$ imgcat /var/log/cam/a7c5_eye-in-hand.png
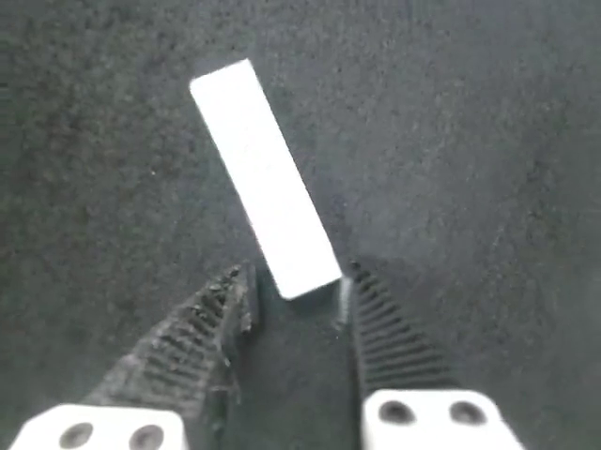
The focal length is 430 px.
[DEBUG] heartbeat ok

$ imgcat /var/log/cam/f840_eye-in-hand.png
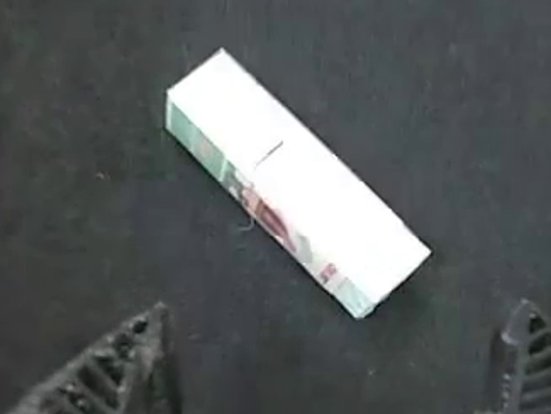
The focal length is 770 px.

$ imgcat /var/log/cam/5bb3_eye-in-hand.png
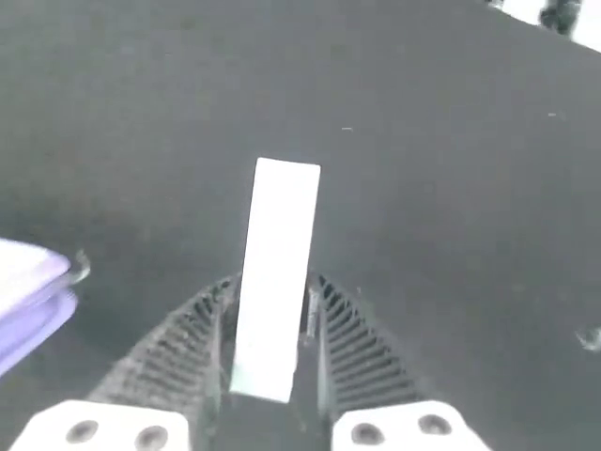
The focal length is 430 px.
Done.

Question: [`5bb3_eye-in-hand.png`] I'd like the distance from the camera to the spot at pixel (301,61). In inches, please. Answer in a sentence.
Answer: From the look of it, the spot at pixel (301,61) is 9.8 in from the camera.

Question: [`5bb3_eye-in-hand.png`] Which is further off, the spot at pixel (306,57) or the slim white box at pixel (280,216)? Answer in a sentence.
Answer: Seen from the camera, of the spot at pixel (306,57) and the slim white box at pixel (280,216) the further one is the spot at pixel (306,57).

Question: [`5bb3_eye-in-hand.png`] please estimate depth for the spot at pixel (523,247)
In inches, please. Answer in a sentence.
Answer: The spot at pixel (523,247) appears at a camera distance of 10.1 in.

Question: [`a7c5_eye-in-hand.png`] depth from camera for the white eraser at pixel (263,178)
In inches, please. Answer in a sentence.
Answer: The white eraser at pixel (263,178) is at a depth of 5.4 in.

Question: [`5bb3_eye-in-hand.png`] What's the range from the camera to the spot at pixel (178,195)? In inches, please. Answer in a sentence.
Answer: The camera is separated from the spot at pixel (178,195) by 9.4 in.

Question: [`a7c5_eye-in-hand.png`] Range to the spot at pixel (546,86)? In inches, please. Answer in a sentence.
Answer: Seen from the camera, the spot at pixel (546,86) lies at a depth of 5.7 in.

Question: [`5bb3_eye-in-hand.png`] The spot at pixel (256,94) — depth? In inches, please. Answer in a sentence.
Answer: The camera depth at the spot at pixel (256,94) is 9.7 in.

